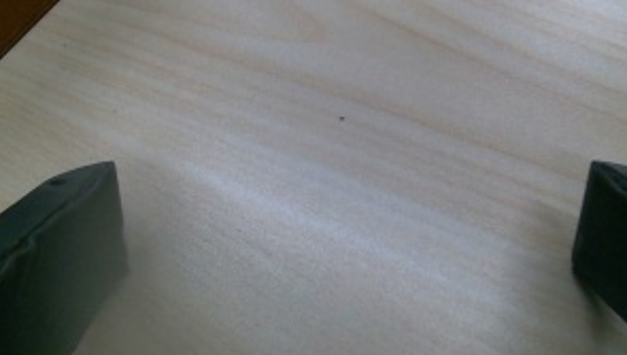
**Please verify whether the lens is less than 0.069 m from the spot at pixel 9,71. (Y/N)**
N

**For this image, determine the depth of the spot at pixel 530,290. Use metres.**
0.098 m

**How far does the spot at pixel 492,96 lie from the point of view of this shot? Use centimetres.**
11.8 cm

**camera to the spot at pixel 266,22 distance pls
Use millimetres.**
131 mm

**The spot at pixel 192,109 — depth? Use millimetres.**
119 mm

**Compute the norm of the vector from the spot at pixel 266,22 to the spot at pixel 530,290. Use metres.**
0.096 m

